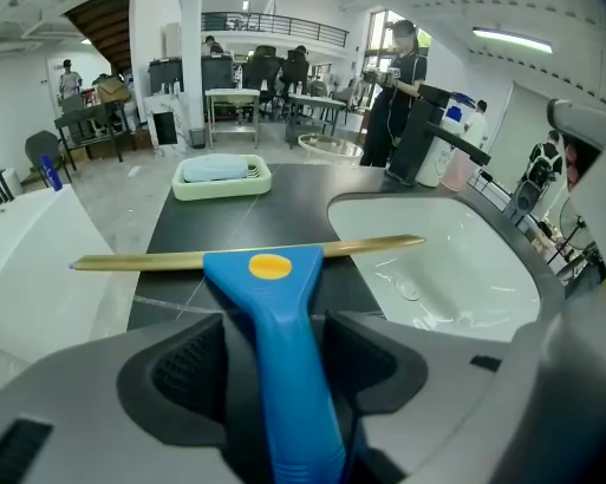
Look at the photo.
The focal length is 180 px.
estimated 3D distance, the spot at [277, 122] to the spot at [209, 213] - 340 cm.
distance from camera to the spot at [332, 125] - 266 cm.
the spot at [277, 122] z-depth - 281 cm.
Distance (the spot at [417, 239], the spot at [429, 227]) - 11 cm.
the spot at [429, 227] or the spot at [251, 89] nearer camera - The spot at [429, 227].
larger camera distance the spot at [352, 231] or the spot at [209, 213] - The spot at [352, 231].
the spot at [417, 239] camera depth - 20 cm.
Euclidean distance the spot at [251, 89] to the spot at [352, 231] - 323 cm.
